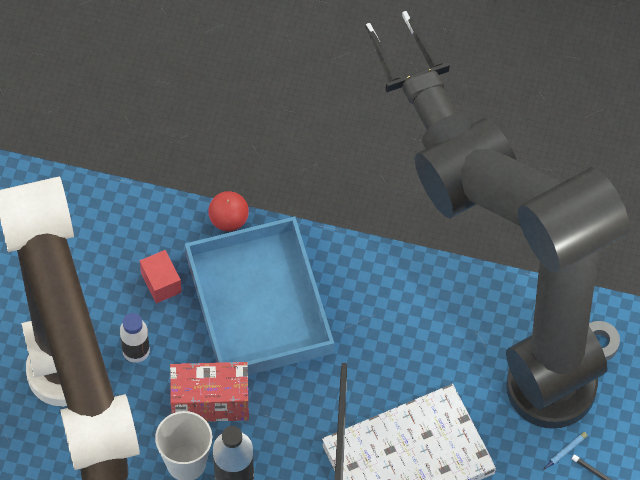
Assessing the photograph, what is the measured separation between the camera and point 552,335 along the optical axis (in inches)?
164.94

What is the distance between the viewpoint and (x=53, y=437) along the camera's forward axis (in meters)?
4.401

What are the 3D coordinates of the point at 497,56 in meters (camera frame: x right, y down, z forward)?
(0.350, -0.362, 5.630)

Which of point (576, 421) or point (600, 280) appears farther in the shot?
point (600, 280)

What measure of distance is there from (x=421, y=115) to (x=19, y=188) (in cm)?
66.1

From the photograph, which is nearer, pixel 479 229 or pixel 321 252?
pixel 321 252

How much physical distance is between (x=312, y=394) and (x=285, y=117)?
1.231m

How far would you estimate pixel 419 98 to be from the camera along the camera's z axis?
13.801 ft

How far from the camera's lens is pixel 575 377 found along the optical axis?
4309 millimetres

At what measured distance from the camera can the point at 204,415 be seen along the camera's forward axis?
14.405 feet

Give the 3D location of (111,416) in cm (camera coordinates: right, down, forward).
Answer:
(-28.3, 24.0, 388.3)

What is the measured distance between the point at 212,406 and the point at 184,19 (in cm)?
147.9

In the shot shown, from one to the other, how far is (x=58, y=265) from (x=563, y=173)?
72.89 inches

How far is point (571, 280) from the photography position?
4.030 m

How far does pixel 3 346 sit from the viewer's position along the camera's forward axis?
4468mm

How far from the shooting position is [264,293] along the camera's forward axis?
14.788 ft
